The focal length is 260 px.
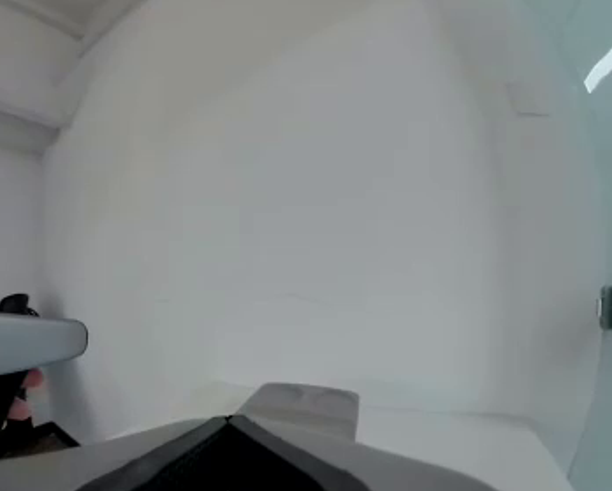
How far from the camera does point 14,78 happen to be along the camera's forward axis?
934 mm

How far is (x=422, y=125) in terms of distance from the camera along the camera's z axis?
23.65 inches

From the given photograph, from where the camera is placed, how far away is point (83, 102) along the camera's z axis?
1049 mm

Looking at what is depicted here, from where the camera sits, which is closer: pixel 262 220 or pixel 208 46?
pixel 262 220

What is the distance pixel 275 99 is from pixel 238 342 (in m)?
0.678

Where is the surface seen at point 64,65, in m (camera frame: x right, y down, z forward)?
(-1.629, -1.449, 1.290)

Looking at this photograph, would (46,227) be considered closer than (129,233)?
No

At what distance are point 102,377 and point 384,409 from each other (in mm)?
1126

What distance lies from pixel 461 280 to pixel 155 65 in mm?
1246

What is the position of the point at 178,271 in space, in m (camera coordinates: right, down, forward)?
(-0.389, 0.075, 0.752)

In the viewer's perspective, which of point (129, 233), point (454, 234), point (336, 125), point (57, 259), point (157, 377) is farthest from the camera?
point (57, 259)

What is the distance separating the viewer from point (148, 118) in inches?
33.84

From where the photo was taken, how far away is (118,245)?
85.0cm

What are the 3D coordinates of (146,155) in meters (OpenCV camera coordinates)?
(-0.553, -0.349, 0.841)

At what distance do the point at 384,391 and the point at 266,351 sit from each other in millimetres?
303

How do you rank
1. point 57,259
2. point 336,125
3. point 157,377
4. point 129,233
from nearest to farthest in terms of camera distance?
point 336,125 → point 157,377 → point 129,233 → point 57,259

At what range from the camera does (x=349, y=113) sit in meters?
0.650

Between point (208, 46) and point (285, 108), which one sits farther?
point (208, 46)

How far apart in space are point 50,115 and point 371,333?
1838mm

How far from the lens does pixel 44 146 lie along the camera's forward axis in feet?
3.771

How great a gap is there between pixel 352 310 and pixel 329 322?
6.0 centimetres

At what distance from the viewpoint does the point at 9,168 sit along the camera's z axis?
3.235 feet

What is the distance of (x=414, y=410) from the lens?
541 millimetres
